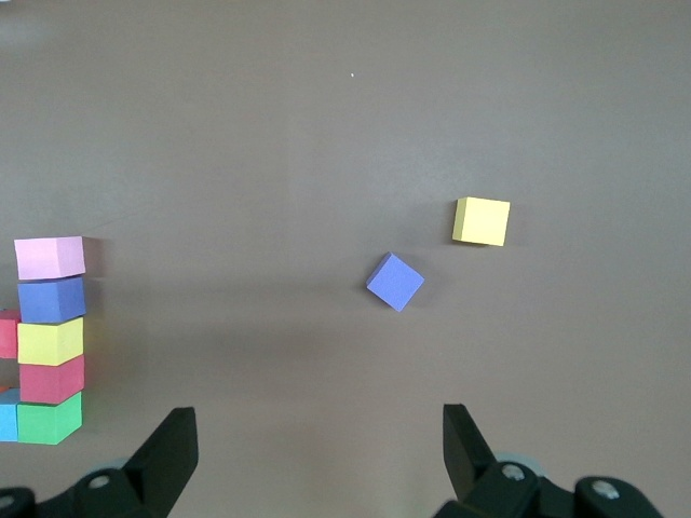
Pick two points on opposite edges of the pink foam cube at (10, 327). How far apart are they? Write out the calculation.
Real size ≈ 7.5 cm
Edges: (10, 310), (10, 358)
Size in pixels = 358 − 310 = 48 px
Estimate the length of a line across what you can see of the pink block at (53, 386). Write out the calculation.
Real size ≈ 5.9 cm
Edges: (50, 366), (56, 403)
Size in pixels = √((56 − 50)² + (403 − 366)²) = 37 px
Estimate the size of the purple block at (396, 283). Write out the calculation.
Real size ≈ 6.3 cm
Edges: (376, 268), (412, 295)
Size in pixels = √((412 − 376)² + (295 − 268)²) = 45 px
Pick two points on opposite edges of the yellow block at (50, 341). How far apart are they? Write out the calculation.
Real size ≈ 6.3 cm
Edges: (50, 324), (50, 365)
Size in pixels = 365 − 324 = 41 px
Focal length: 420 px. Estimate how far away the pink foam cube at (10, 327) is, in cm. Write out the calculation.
Depth = focal length × real size ÷ size in pixels = 420 × 7.5 ÷ 48 = 65.6 cm
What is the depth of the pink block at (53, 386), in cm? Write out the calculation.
Depth = focal length × real size ÷ size in pixels = 420 × 5.9 ÷ 37 = 67.0 cm
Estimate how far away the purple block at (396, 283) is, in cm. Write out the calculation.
Depth = focal length × real size ÷ size in pixels = 420 × 6.3 ÷ 45 = 58.8 cm
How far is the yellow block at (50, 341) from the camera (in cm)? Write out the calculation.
Depth = focal length × real size ÷ size in pixels = 420 × 6.3 ÷ 41 = 64.5 cm
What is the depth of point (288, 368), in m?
0.676
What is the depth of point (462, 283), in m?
0.652
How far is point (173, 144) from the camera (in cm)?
64.5
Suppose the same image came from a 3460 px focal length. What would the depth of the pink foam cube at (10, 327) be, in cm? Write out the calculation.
Depth = focal length × real size ÷ size in pixels = 3460 × 7.5 ÷ 48 = 540.6 cm
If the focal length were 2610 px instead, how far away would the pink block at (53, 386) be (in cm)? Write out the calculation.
Depth = focal length × real size ÷ size in pixels = 2610 × 5.9 ÷ 37 = 416.2 cm
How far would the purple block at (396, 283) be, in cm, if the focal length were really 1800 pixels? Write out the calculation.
Depth = focal length × real size ÷ size in pixels = 1800 × 6.3 ÷ 45 = 252.0 cm
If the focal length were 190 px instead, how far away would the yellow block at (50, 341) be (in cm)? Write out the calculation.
Depth = focal length × real size ÷ size in pixels = 190 × 6.3 ÷ 41 = 29.2 cm
